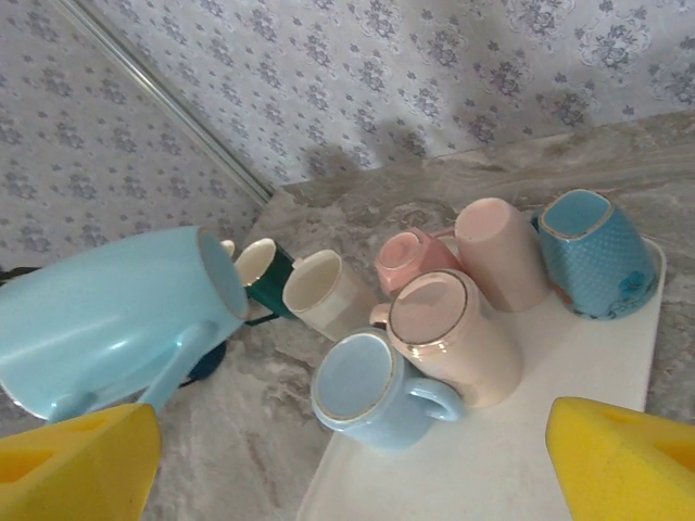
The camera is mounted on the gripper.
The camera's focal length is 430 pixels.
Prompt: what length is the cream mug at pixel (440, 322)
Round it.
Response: 14 centimeters

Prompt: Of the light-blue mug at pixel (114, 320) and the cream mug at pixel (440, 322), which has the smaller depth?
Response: The light-blue mug

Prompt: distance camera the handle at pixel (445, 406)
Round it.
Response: 36 centimeters

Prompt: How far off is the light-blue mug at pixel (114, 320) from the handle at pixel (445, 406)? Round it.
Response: 27 centimeters

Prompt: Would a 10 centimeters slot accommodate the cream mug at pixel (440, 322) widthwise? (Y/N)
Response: Y

